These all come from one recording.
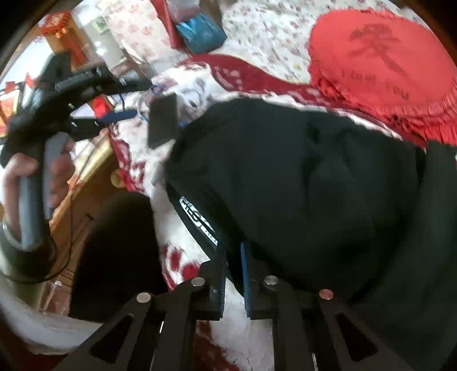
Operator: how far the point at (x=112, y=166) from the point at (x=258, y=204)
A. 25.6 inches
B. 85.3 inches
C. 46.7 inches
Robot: A
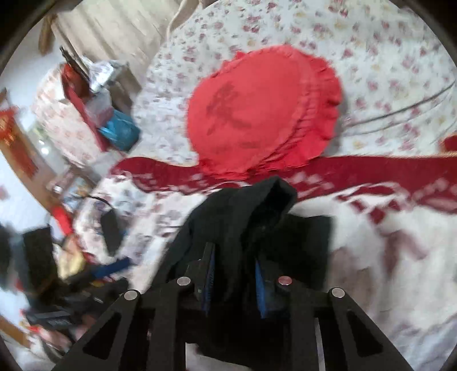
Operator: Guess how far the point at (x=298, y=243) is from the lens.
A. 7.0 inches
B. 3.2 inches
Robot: A
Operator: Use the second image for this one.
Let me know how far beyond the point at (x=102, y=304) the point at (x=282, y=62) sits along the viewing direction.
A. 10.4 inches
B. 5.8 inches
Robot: B
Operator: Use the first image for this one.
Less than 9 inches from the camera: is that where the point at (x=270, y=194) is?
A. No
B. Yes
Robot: B
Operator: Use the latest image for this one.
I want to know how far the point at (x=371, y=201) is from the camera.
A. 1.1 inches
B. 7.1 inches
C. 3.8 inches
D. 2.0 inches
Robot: B
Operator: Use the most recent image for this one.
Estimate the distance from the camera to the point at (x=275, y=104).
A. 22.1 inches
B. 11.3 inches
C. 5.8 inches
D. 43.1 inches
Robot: B
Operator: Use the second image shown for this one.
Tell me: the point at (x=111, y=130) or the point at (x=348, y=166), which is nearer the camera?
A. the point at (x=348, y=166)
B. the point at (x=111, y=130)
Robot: A
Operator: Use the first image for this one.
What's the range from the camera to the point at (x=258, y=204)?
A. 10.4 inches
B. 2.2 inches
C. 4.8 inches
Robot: C
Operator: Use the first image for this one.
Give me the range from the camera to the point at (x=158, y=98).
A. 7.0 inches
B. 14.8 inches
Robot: B
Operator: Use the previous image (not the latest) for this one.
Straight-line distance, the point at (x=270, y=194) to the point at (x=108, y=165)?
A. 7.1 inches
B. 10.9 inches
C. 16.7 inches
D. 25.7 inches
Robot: D
